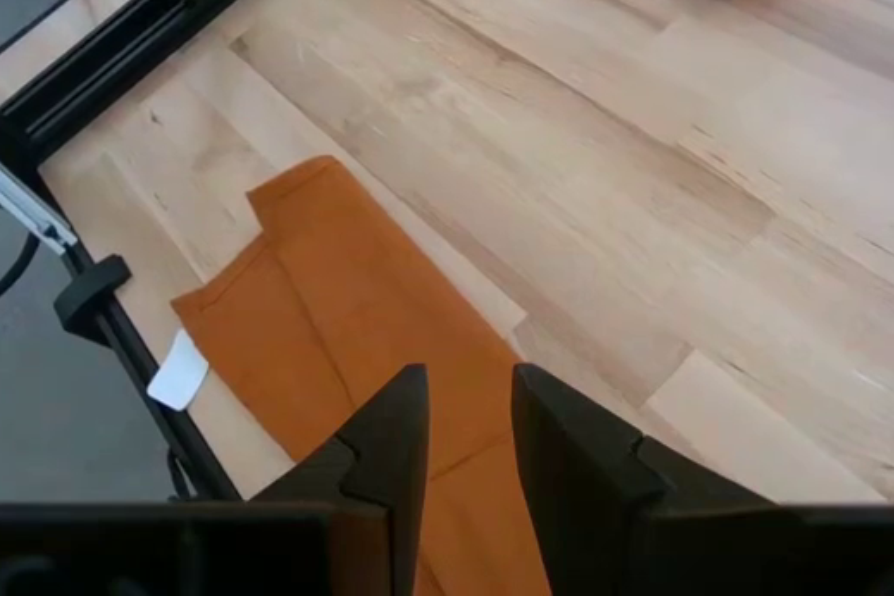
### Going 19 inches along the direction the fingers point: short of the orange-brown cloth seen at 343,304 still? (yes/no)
No

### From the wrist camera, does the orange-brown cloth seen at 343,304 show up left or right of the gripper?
My answer: left.

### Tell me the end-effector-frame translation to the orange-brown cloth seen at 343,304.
The gripper should go 2.5 inches left, 3.1 inches down and 9.2 inches forward.

